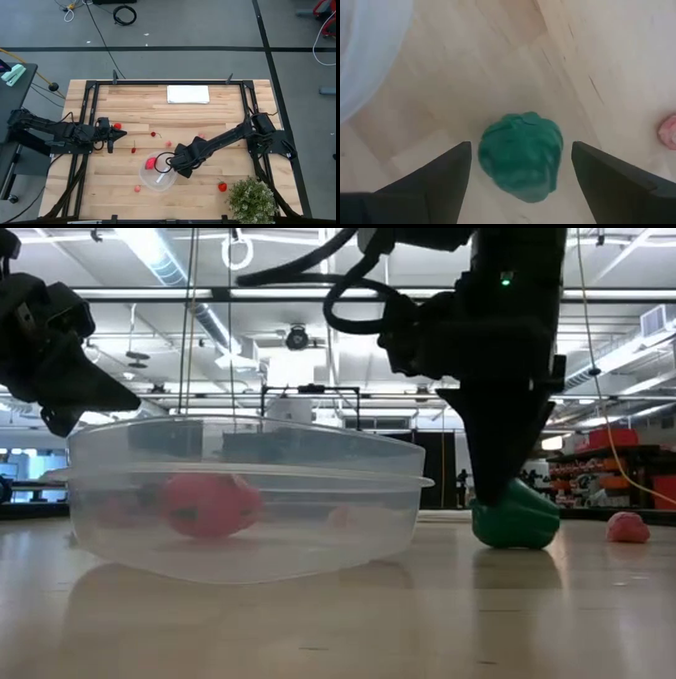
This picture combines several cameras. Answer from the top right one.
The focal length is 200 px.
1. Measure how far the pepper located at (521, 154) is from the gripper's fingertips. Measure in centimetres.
About 1.0 cm
